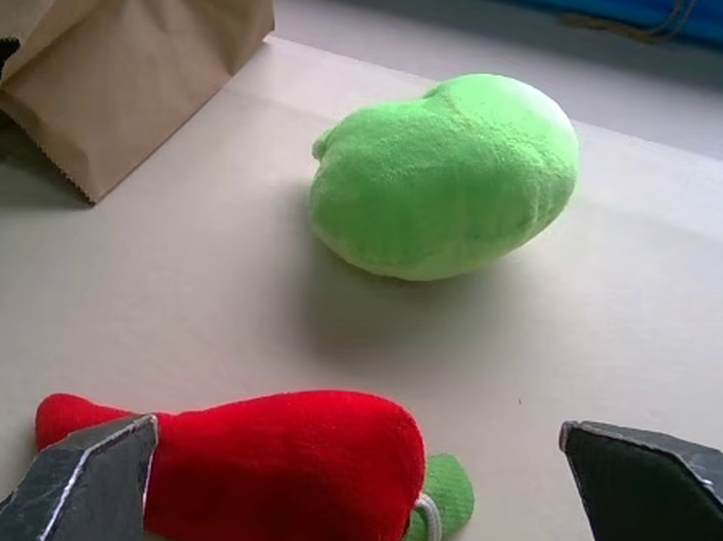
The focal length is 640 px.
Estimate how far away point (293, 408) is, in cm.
14.9
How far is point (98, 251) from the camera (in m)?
0.221
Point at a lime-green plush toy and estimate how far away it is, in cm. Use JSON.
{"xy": [432, 185], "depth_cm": 18.7}
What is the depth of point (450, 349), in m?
0.200
